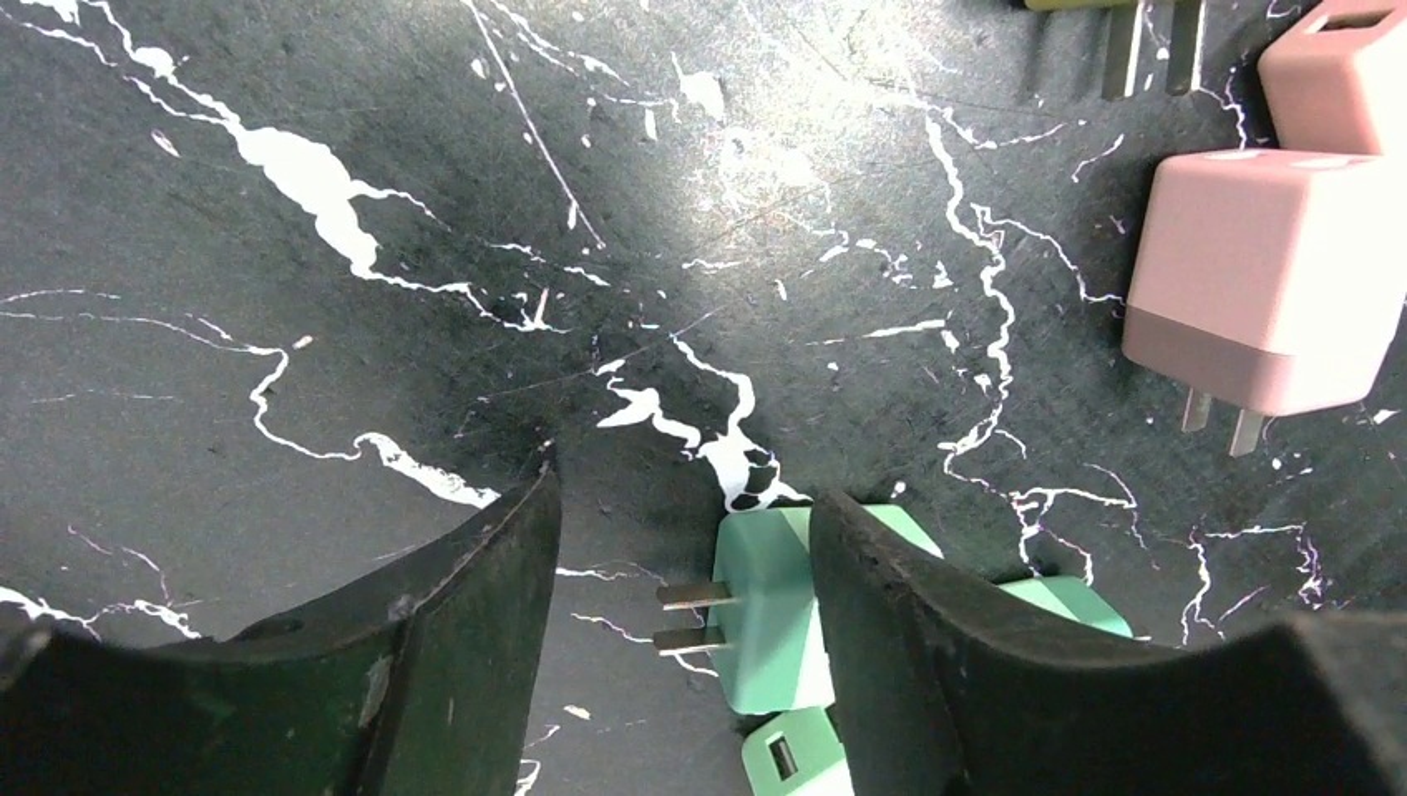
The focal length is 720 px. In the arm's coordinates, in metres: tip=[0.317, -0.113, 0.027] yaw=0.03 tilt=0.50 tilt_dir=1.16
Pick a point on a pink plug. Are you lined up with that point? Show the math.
Pink plug: at (1268, 291)
Spot straight below the gripper: (669, 467)
Offset right in the image ≈ 0.105 m
Offset up in the image ≈ 0.044 m
Image right, in the arm's axes = (cos(yaw), sin(yaw)) = (cos(0.03), sin(0.03)) = (1.000, 0.030)
Image up, in the arm's axes = (-sin(yaw), cos(yaw)) = (-0.030, 1.000)
Move = offset right · image right + offset up · image up = 0.105 · (1.000, 0.030) + 0.044 · (-0.030, 1.000) = (0.104, 0.047) m
Goal = tip + move = (0.317, -0.113) + (0.104, 0.047) = (0.421, -0.066) m
Length of the move = √(0.104² + 0.047²) = 0.114 m
Lined up (within 0.02 m)? 0.114 ≥ 0.02, so no
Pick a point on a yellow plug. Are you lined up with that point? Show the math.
Yellow plug: at (1180, 42)
Spot straight below the gripper: (669, 467)
Offset right in the image ≈ 0.093 m
Offset up in the image ≈ 0.085 m
Image right, in the arm's axes = (cos(yaw), sin(yaw)) = (cos(0.03), sin(0.03)) = (1.000, 0.030)
Image up, in the arm's axes = (-sin(yaw), cos(yaw)) = (-0.030, 1.000)
Move = offset right · image right + offset up · image up = 0.093 · (1.000, 0.030) + 0.085 · (-0.030, 1.000) = (0.090, 0.088) m
Goal = tip + move = (0.317, -0.113) + (0.090, 0.088) = (0.407, -0.025) m
Length of the move = √(0.090² + 0.088²) = 0.126 m
Lined up (within 0.02 m)? 0.126 ≥ 0.02, so no
